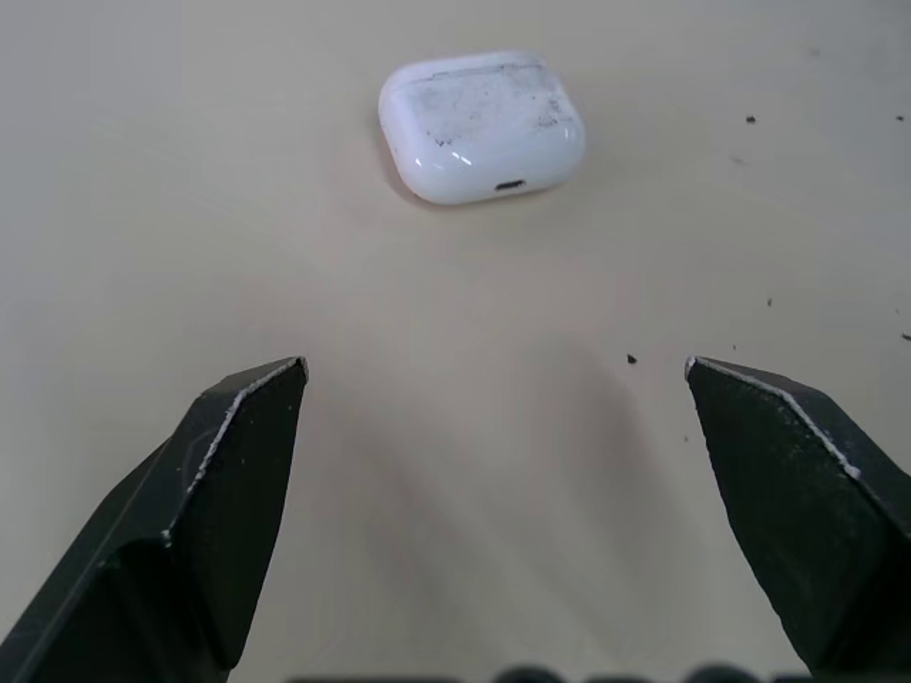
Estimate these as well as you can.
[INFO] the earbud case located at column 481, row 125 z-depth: 13.5 cm.
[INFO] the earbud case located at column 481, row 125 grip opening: 4.9 cm.
